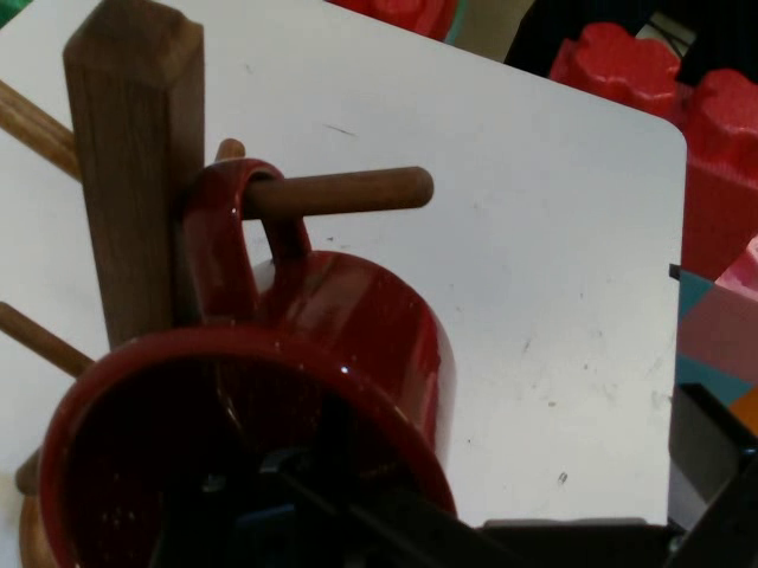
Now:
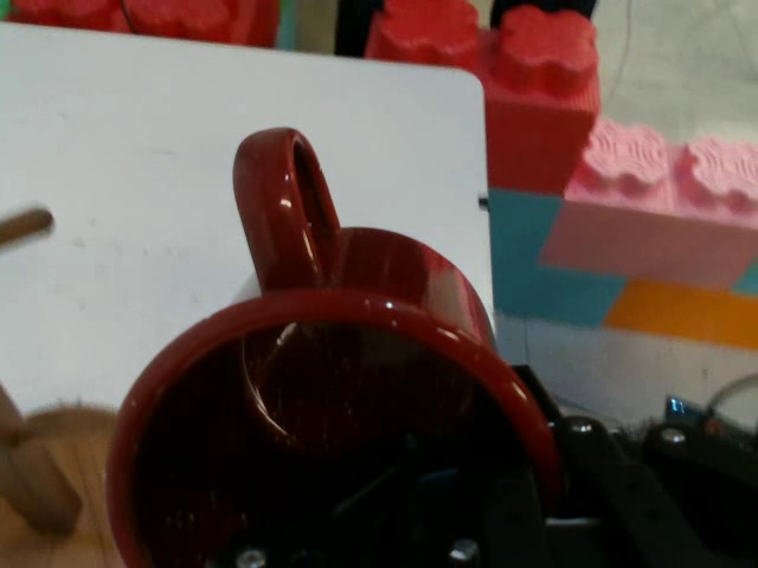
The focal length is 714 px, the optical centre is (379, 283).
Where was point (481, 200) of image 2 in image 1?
[673, 270]
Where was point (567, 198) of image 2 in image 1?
[718, 283]
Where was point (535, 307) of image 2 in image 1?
hidden
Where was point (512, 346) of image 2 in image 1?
hidden
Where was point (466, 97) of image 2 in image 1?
[668, 151]
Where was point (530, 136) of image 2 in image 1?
[702, 207]
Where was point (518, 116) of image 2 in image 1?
[697, 183]
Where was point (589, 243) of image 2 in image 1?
[722, 334]
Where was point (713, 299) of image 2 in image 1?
out of view
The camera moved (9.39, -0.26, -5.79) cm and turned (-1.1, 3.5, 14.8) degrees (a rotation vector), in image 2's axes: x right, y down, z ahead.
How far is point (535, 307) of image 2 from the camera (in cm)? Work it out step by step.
Same point in image 1: hidden, so can't triangulate
Estimated depth ≈ 120.8 cm
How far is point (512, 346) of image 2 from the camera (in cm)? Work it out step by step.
Same point in image 1: hidden, so can't triangulate
Estimated depth ≈ 122.1 cm
